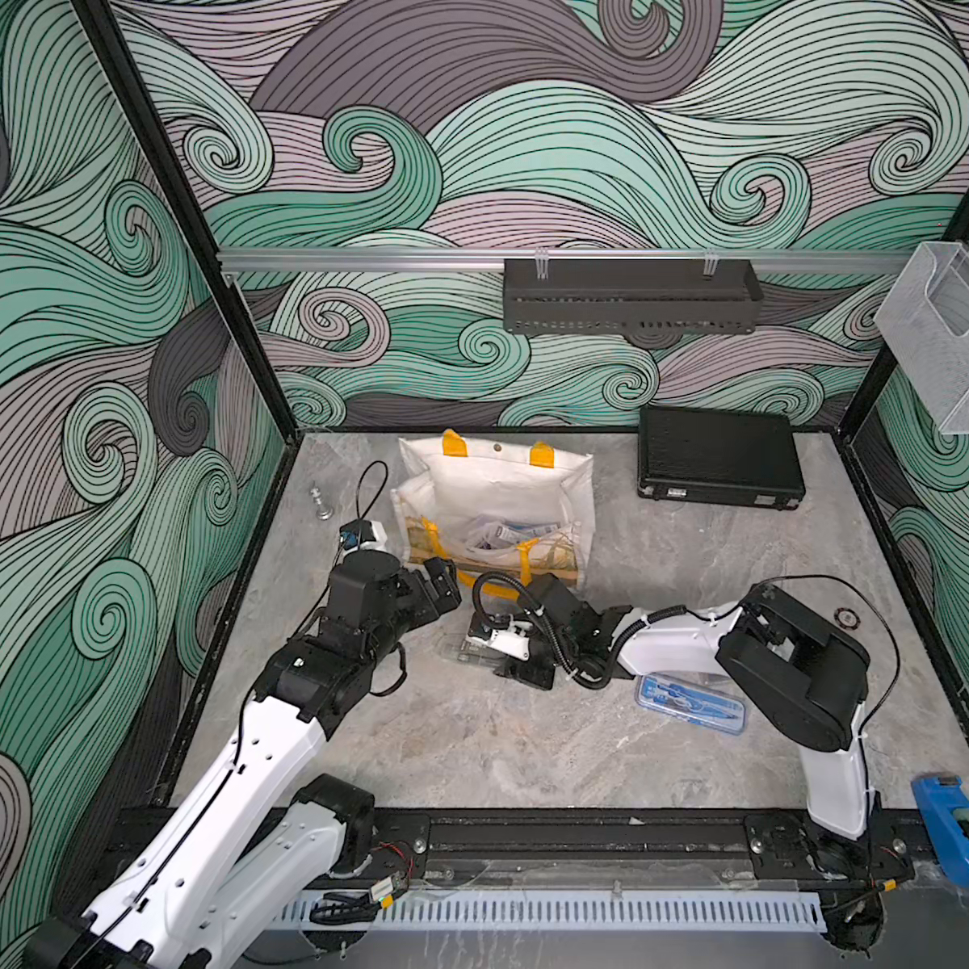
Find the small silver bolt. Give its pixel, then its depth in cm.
(324, 514), 108.5 cm
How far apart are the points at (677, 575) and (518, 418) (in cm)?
47.9
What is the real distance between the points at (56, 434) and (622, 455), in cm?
89.8
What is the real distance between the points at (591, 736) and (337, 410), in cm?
82.9
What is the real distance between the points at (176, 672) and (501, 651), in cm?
52.0
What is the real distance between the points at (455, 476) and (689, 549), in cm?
43.6
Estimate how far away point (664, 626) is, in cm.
61.9
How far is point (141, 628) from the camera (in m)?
0.828
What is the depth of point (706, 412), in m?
1.252
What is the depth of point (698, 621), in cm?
57.8
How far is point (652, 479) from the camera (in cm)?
107.9
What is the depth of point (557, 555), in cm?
91.5
